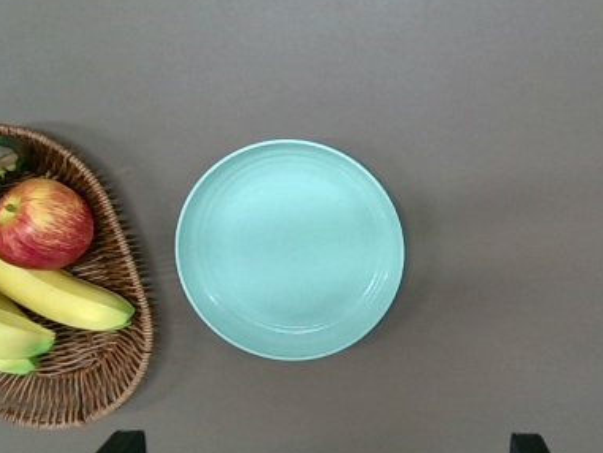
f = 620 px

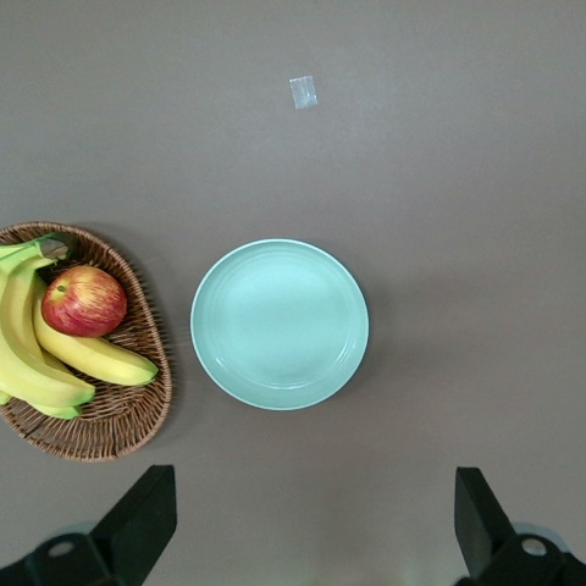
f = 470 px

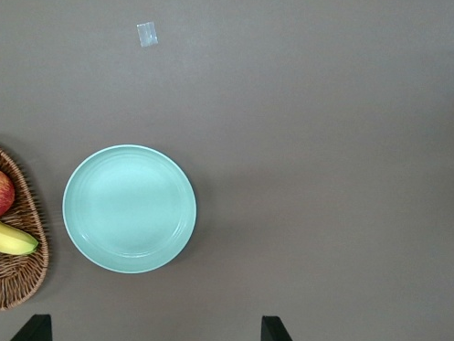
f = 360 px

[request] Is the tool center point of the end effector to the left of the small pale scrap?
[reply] no
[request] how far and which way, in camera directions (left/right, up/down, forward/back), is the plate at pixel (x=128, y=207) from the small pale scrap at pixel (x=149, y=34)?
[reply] 3.7 cm to the left, 24.7 cm down, 5.1 cm forward
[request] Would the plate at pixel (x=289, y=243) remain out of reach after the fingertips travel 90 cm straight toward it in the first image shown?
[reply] no
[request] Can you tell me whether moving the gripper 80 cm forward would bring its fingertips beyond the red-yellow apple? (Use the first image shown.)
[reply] yes
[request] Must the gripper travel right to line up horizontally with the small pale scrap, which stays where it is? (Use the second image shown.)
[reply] no
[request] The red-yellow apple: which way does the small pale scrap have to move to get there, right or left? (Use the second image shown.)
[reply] left
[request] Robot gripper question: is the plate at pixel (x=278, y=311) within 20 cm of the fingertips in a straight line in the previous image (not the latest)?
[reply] no
